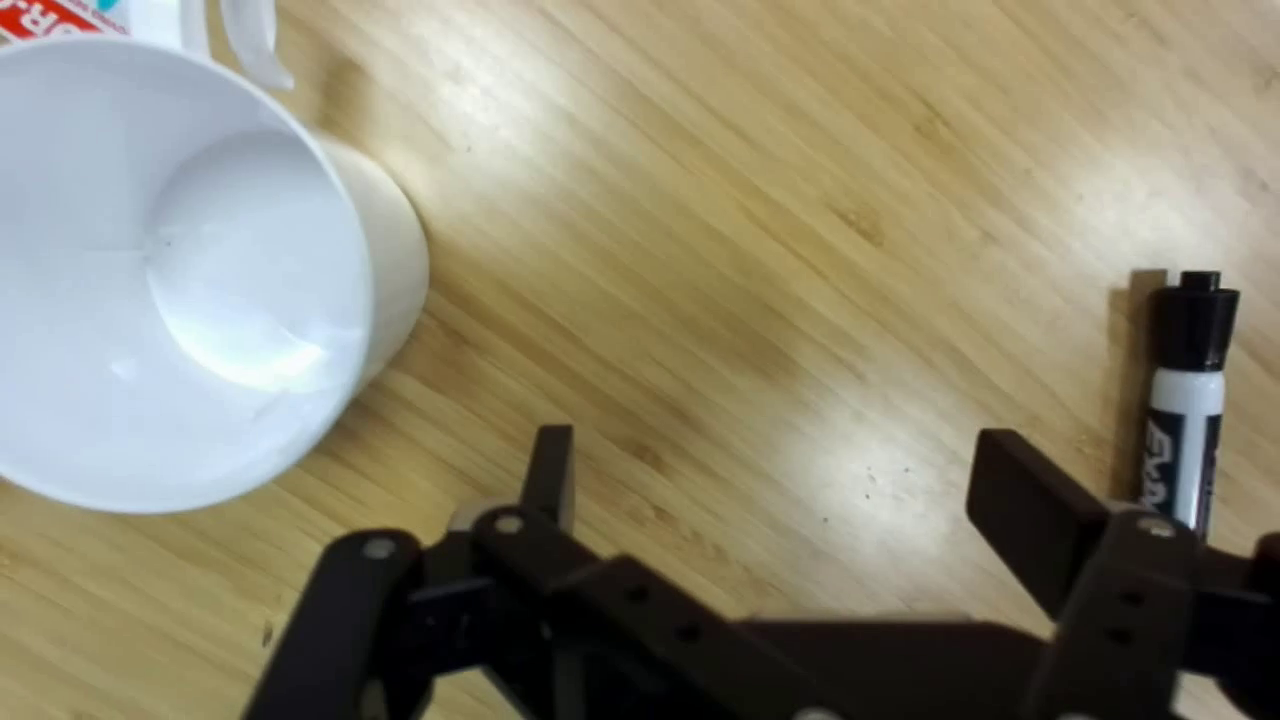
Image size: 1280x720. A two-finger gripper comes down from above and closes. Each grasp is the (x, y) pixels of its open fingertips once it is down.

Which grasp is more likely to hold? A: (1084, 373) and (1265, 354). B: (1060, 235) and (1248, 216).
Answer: A

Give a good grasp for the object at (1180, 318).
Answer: [[1111, 396], [1231, 390]]

